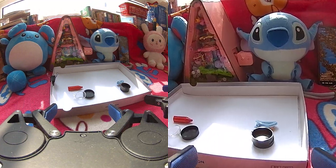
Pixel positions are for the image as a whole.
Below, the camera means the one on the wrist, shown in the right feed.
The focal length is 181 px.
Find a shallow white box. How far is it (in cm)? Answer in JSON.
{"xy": [248, 166], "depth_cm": 21.3}
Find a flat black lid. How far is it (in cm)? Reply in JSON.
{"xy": [189, 132], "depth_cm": 29.7}
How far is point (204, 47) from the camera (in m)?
0.441
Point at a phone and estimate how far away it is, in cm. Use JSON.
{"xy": [331, 56], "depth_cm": 43.7}
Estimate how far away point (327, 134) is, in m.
0.278
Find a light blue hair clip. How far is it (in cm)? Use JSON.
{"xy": [266, 123], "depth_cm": 30.6}
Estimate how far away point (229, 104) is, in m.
0.384
